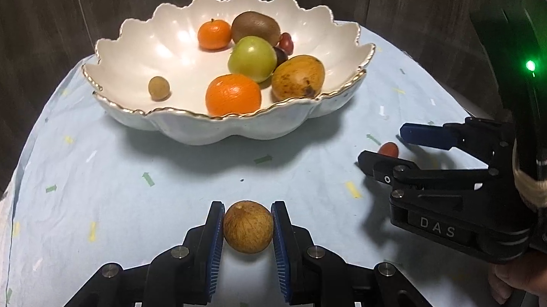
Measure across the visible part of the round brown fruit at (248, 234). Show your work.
True size ≈ 2.6 cm
Endpoints: (248, 200), (248, 254)
Size in pixels = 254 - 200 = 54 px
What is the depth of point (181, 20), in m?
0.284
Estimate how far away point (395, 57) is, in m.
0.291
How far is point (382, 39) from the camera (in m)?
0.328
